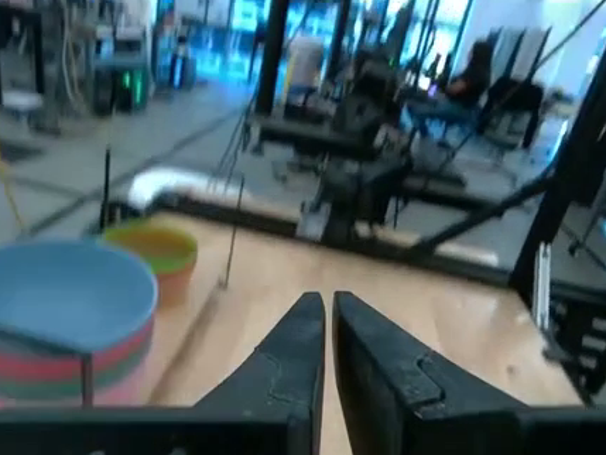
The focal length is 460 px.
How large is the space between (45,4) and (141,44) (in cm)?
89.3

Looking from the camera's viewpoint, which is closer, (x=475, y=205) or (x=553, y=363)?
(x=553, y=363)

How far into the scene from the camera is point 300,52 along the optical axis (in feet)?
4.369

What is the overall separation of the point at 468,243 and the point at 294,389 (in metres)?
1.091

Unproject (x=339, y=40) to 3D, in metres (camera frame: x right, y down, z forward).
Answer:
(0.094, -0.485, 1.199)

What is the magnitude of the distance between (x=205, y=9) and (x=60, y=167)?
8.150ft

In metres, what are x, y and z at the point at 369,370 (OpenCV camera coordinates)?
(0.011, 0.024, 0.077)

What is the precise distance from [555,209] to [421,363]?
879mm

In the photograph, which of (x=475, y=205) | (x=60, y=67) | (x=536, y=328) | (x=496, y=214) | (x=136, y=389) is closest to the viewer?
(x=136, y=389)

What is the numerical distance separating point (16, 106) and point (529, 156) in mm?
4508

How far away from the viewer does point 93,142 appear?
350.3 cm

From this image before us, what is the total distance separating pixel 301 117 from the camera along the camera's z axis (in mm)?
1199

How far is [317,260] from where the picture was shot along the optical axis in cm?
84.6

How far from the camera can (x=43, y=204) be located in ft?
7.975

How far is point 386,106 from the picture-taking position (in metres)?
0.745

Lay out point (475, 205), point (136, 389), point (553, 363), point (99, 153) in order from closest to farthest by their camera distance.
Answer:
point (136, 389)
point (553, 363)
point (475, 205)
point (99, 153)

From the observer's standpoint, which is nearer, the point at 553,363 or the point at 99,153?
the point at 553,363

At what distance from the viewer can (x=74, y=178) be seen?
2796 mm

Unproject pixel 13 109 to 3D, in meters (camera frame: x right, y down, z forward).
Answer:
(-2.436, -0.991, 3.770)

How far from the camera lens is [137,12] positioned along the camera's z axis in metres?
4.449

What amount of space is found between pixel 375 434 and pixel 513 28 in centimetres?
499.2

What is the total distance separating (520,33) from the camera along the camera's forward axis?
13.987ft

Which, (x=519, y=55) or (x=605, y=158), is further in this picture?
(x=519, y=55)
